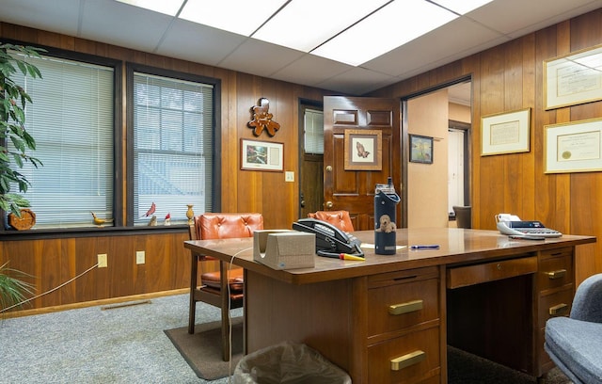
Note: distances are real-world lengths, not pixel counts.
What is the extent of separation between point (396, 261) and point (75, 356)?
6.63 feet

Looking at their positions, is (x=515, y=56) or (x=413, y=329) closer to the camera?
(x=413, y=329)

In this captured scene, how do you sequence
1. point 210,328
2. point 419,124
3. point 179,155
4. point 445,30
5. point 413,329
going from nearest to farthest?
point 413,329
point 210,328
point 445,30
point 179,155
point 419,124

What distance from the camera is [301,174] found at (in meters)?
4.62

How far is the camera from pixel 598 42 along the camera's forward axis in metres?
2.77

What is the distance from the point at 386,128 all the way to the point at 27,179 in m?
3.67

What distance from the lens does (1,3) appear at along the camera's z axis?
2.71 metres

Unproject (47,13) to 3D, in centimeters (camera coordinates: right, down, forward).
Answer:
(-197, -139, 285)

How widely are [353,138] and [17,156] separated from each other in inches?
127

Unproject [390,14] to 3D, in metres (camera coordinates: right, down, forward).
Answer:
(0.71, -1.40, 2.88)

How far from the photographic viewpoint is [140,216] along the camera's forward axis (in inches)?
143

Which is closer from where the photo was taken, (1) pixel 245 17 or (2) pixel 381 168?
(1) pixel 245 17

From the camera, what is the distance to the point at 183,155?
3906 mm

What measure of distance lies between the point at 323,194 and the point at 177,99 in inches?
84.7

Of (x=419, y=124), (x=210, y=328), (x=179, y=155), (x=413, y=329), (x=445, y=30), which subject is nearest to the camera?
(x=413, y=329)

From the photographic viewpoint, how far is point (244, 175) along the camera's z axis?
4156mm

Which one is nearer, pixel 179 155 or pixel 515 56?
pixel 515 56

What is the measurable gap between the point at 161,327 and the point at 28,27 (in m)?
2.73

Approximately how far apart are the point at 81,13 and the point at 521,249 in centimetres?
337

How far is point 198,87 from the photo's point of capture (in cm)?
398

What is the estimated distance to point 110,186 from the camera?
3510 millimetres

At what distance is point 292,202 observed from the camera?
448 centimetres

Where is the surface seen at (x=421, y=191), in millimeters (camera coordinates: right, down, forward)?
(1662, -6, 5027)
